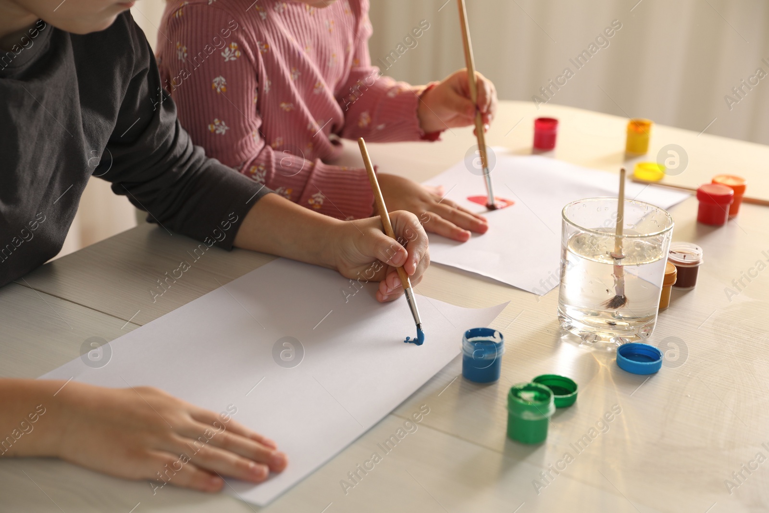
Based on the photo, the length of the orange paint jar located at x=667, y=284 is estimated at 4 centimeters.
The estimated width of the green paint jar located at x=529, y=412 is 3 centimeters.
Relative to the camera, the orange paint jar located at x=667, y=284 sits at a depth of 83 centimeters.
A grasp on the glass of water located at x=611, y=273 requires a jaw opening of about 7 centimeters.
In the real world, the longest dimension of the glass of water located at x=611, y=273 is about 11 centimeters.
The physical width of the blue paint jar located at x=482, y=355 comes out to 3 centimeters.
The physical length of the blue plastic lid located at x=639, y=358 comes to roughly 3 centimeters.
